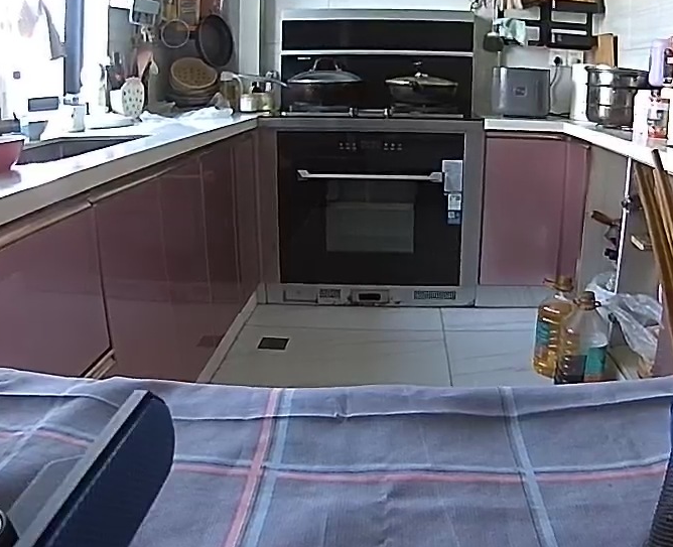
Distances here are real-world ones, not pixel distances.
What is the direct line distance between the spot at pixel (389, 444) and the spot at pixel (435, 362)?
1737 millimeters.

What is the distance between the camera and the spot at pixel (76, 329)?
1059 millimeters.

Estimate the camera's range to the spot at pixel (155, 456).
111 millimeters.

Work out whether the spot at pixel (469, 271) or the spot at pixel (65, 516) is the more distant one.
The spot at pixel (469, 271).

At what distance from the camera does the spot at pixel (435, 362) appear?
2093 millimeters.

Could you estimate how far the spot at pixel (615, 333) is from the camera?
1760 millimeters.

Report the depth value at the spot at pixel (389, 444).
394 millimeters.

